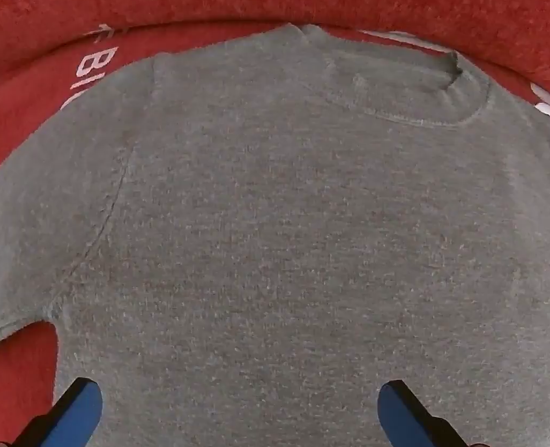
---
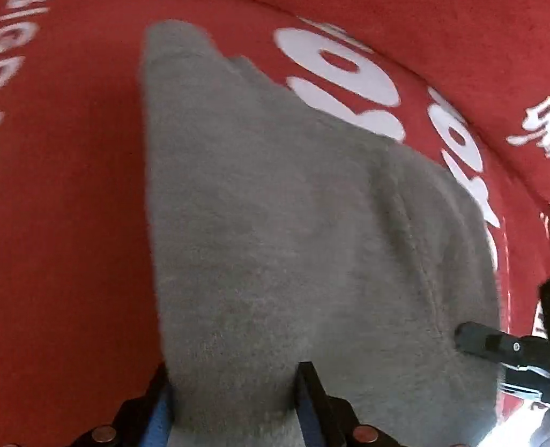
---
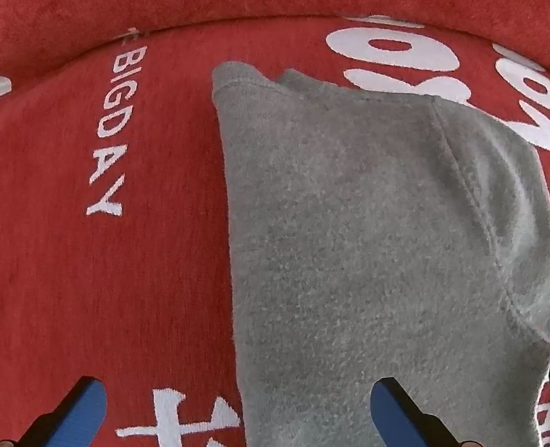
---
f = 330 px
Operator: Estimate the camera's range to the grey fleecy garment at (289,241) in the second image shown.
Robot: 146 millimetres
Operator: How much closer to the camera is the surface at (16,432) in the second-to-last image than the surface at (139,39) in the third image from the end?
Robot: 98 millimetres
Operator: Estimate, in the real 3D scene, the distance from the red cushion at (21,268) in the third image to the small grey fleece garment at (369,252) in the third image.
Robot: 288 millimetres
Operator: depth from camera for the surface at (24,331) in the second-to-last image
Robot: 126 millimetres
